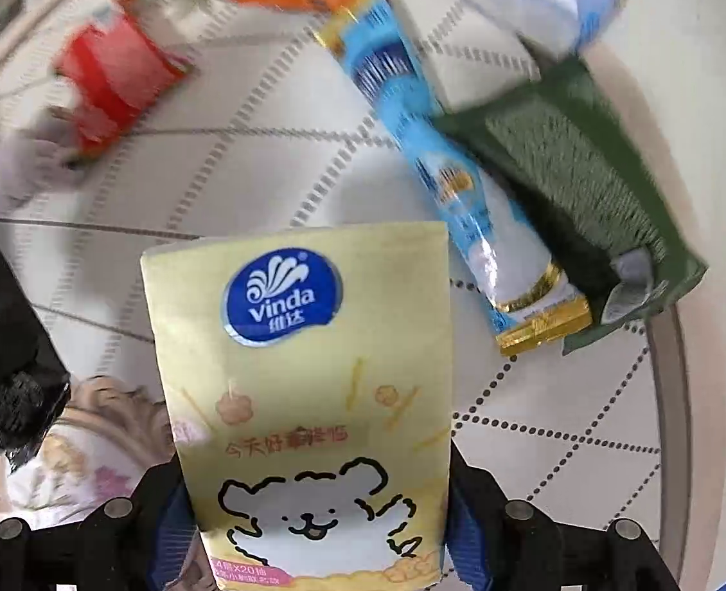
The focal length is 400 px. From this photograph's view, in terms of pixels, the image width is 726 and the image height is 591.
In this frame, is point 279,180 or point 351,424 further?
point 279,180

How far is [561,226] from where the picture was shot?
0.127 meters

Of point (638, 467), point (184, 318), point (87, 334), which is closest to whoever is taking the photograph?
point (184, 318)

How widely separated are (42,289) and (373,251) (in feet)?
0.656

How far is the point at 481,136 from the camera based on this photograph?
0.127 metres

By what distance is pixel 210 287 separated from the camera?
0.240ft

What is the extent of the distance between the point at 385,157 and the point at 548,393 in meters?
0.108

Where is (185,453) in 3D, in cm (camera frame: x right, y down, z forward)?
(-3.9, 3.5, 7.7)

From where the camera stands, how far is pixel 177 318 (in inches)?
2.89

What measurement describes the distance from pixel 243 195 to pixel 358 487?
0.386 ft

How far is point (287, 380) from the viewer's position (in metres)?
0.075

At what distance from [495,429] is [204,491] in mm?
108

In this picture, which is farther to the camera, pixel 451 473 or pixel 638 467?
pixel 638 467

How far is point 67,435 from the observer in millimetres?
168

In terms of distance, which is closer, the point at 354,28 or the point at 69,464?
the point at 354,28

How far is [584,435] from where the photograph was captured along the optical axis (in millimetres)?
136

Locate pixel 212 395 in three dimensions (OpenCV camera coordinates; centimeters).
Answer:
(-3.1, 2.0, 7.5)

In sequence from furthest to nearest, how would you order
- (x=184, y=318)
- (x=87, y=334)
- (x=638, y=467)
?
(x=87, y=334)
(x=638, y=467)
(x=184, y=318)

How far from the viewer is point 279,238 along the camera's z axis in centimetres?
7.4

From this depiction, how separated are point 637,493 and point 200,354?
0.187m

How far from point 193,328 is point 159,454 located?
0.127 meters

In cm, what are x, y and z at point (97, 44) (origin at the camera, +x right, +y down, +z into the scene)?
(-12.1, -12.6, 13.0)

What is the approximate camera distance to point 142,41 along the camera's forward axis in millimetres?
129
